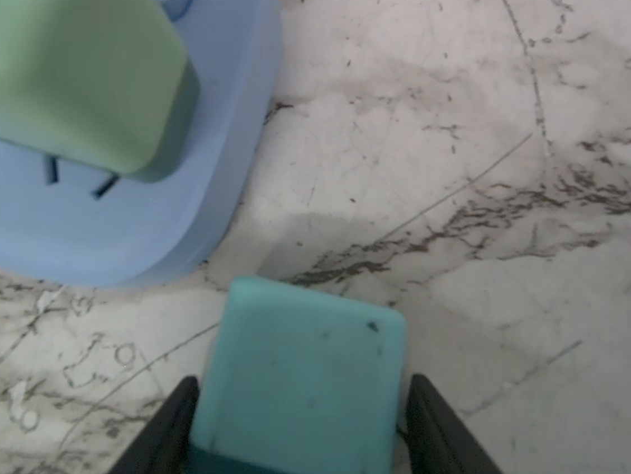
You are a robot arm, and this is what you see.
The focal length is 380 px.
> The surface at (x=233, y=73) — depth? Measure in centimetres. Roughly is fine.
8 cm
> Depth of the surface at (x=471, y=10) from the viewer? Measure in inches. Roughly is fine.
4 in
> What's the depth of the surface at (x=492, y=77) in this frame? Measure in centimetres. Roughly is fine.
11 cm
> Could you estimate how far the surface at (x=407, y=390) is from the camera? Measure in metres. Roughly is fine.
0.11 m
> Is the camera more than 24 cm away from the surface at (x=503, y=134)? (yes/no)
no
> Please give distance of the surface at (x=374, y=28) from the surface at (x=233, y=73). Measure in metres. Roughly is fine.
0.06 m
